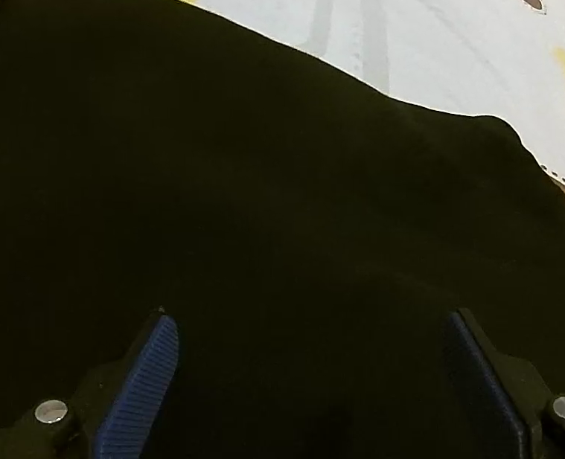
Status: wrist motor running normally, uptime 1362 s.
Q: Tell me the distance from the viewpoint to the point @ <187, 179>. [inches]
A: Its depth is about 6 inches.
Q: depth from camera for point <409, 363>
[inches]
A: It's 6 inches away.
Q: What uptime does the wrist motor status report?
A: The reported uptime is 1362 s.
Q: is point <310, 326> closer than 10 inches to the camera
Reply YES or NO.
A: YES
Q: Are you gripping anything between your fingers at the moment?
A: No, my fingers are open and not gripping anything.
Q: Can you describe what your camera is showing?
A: I see a large piece of dark fabric filling most of the view, with a whitish patterned surface at the top and my two gripper fingers near the bottom corners.
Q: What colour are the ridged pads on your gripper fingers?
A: The ridged pads are blue.
